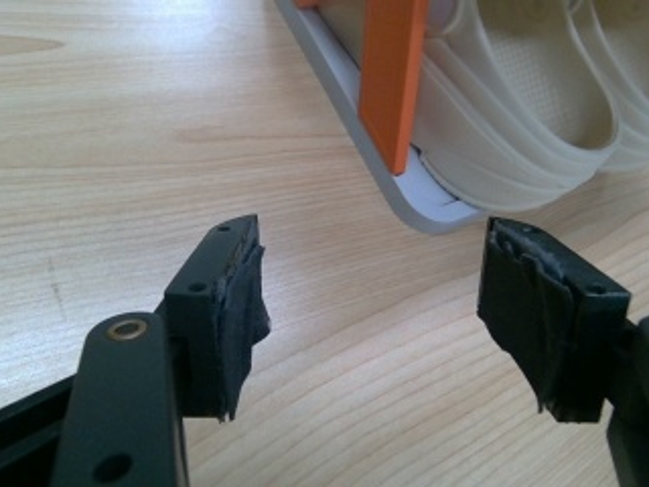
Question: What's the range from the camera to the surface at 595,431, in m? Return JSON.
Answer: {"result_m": 0.204}

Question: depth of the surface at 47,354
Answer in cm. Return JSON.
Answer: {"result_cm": 14.0}

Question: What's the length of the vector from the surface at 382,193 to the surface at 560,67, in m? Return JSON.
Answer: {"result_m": 0.112}

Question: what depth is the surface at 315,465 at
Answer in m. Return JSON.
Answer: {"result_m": 0.154}

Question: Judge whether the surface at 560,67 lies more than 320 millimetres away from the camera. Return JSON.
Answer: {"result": false}

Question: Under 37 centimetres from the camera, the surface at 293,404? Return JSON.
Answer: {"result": true}

